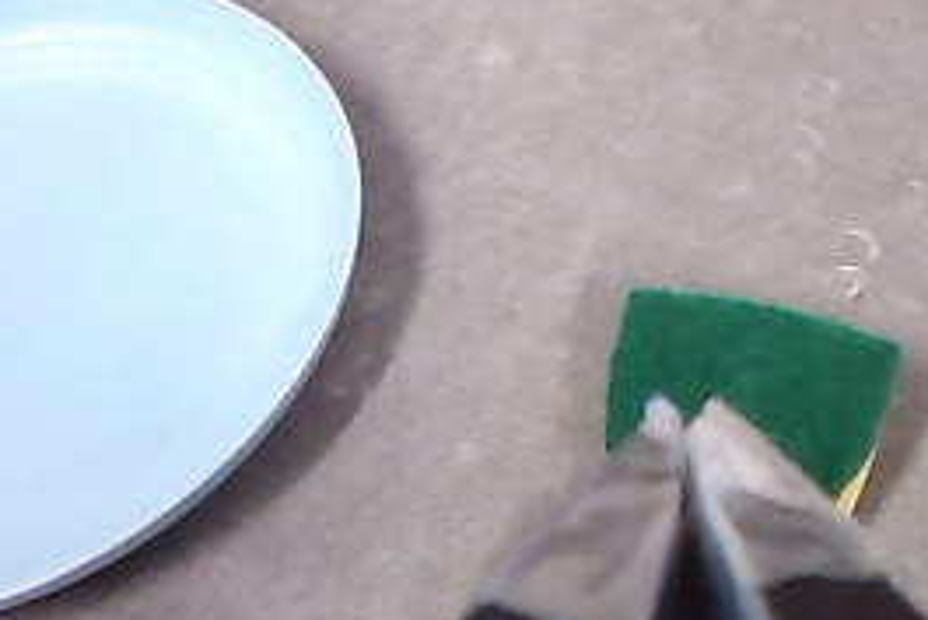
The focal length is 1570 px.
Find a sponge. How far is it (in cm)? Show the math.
Pixel: (807, 376)
Endpoints: (613, 355), (881, 423)
Size in the image = sqrt((881 - 613)^2 + (423 - 355)^2) = 276 px
True size ≈ 6.5 cm
Distance from the camera = focal length * true size / size in the image = 1570 * 6.5 / 276 = 37.0 cm
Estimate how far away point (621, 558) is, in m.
0.102
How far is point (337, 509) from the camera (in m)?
0.386
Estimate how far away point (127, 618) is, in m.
0.371
